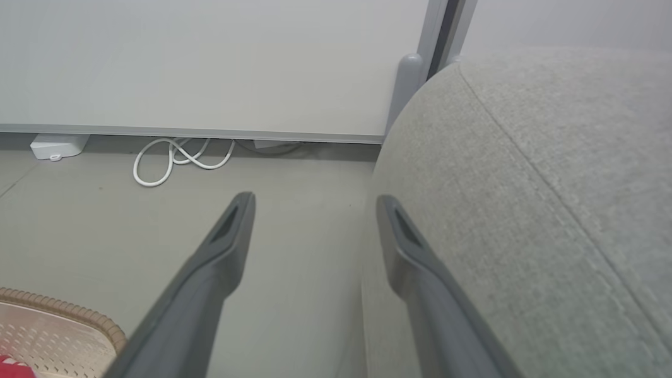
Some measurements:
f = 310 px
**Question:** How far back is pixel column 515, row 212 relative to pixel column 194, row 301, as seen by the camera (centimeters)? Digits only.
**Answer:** 6.2

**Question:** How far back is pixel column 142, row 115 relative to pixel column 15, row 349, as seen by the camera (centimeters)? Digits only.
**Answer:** 28.2

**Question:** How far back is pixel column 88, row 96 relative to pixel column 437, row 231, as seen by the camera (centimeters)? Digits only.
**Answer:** 37.2

